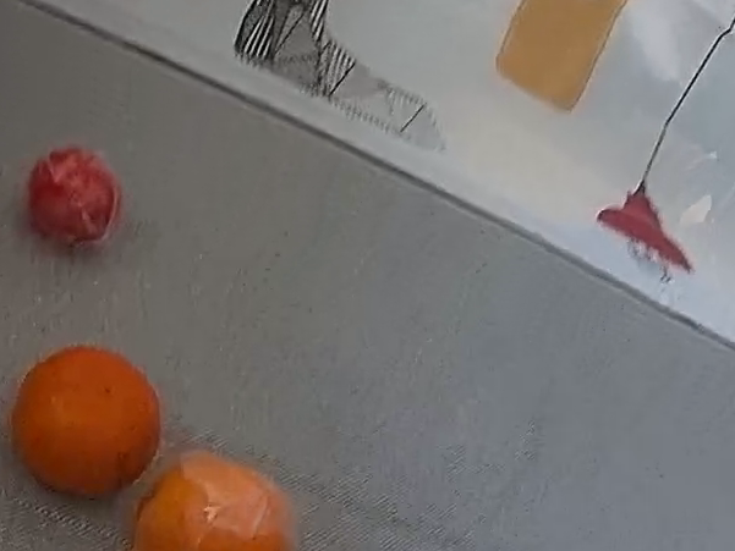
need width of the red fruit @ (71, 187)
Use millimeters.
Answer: I'd say 30 millimetres.
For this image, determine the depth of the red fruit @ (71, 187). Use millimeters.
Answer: It's 276 millimetres away.
